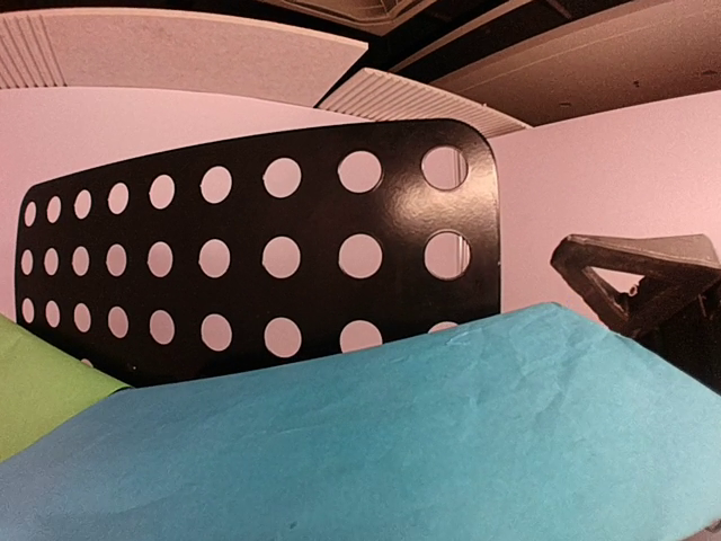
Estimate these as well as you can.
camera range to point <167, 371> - 0.218m
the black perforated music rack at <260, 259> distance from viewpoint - 0.203m
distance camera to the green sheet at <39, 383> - 0.191m
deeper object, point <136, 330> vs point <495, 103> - point <495, 103>
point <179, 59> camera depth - 0.506m
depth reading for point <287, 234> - 0.199m
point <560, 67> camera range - 2.223m
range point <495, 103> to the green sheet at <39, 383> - 3.478m
